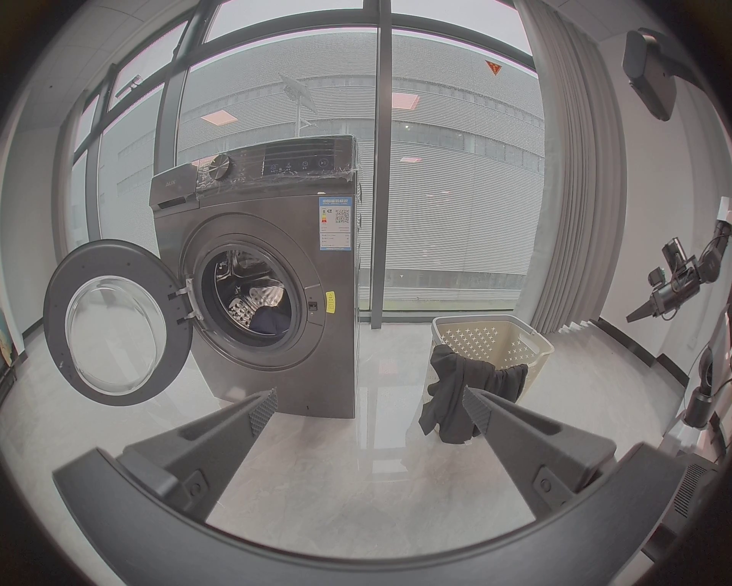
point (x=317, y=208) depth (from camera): 37.7 cm
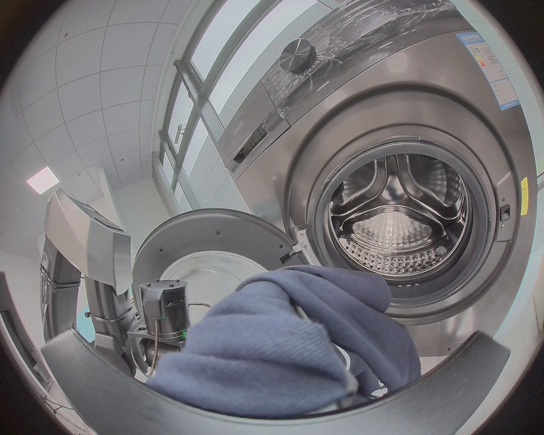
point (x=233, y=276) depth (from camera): 27.7 cm
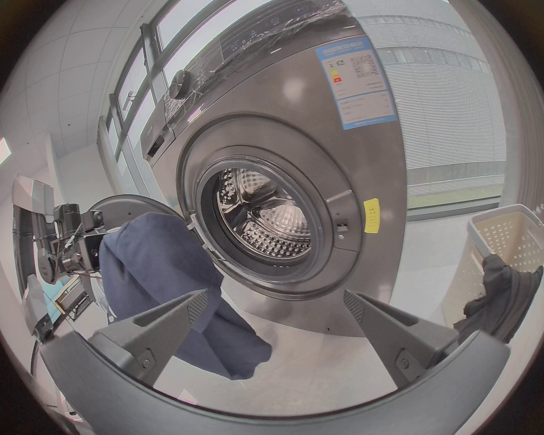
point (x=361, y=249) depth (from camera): 21.6 cm
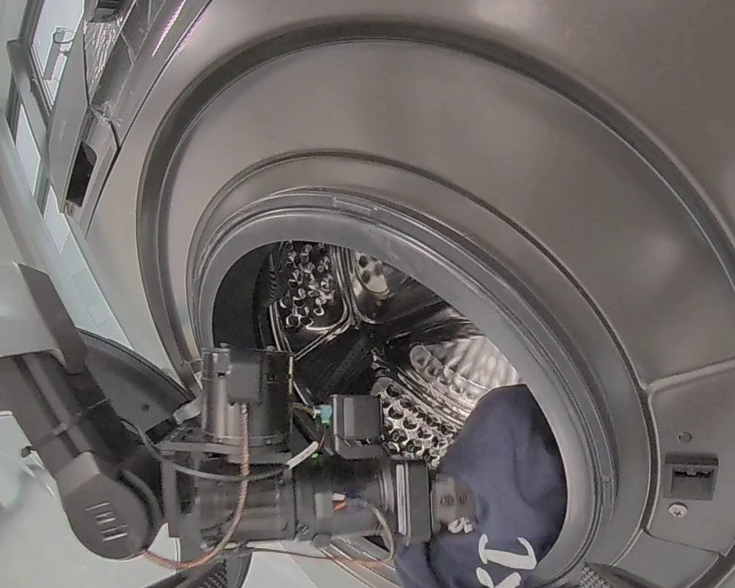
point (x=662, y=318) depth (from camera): 10.4 cm
